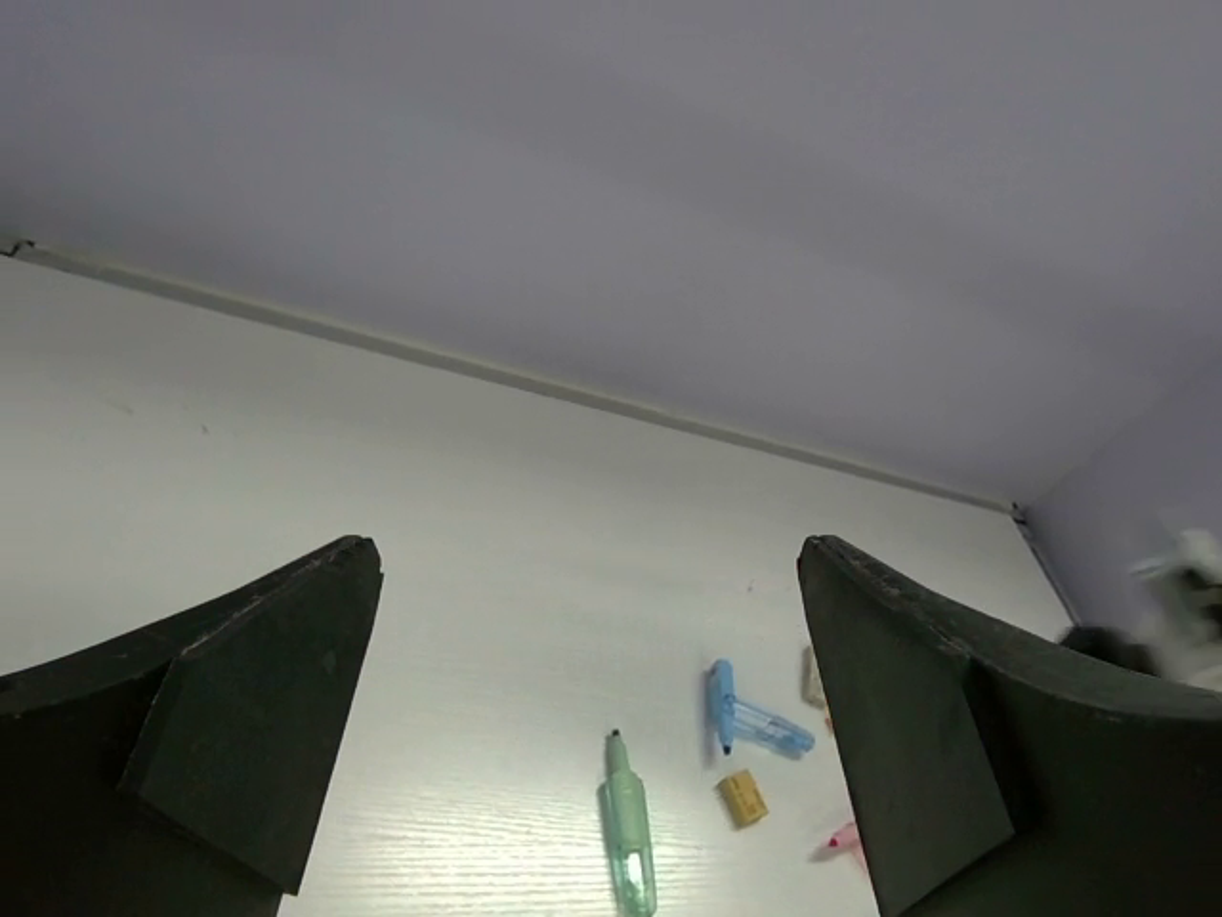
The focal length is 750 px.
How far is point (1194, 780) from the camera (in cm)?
5.1
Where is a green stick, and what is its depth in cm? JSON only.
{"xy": [627, 839], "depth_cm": 45.9}
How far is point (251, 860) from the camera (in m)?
0.10
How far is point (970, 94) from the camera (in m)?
0.60
